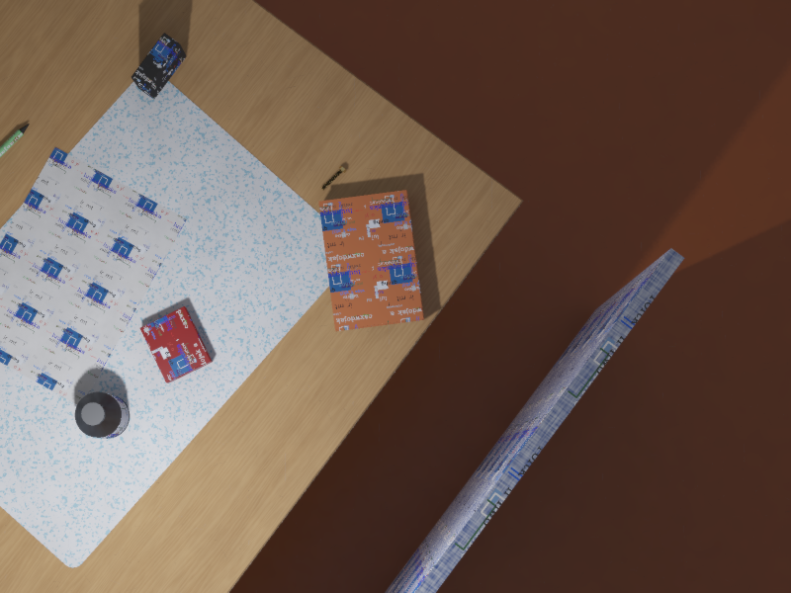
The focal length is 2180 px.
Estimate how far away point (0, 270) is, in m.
3.01
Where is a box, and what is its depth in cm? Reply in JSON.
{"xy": [176, 345], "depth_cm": 297.3}
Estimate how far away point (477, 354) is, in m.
3.65
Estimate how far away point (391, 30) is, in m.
3.70
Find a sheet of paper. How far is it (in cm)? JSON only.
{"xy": [76, 273], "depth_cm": 301.0}
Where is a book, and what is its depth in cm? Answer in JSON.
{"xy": [371, 260], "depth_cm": 297.9}
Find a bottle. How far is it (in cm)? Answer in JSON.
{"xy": [102, 415], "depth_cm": 284.7}
